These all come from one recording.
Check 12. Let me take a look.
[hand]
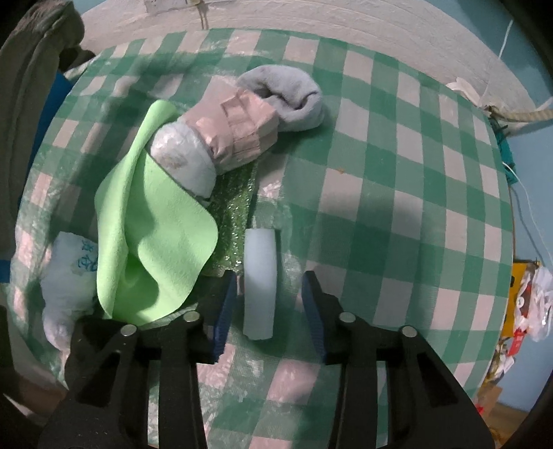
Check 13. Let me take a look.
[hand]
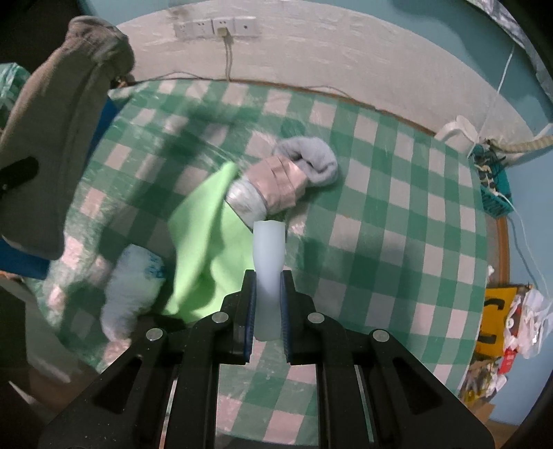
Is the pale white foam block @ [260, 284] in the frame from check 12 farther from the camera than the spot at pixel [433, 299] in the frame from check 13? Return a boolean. False
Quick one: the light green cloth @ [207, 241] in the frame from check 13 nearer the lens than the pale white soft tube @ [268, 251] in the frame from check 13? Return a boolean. False
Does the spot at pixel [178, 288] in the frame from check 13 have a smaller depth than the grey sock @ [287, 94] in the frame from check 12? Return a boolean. False
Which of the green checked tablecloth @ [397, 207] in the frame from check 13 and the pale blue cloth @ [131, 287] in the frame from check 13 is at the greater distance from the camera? green checked tablecloth
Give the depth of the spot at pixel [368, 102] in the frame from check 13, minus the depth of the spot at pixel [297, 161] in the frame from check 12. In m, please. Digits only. 0.53
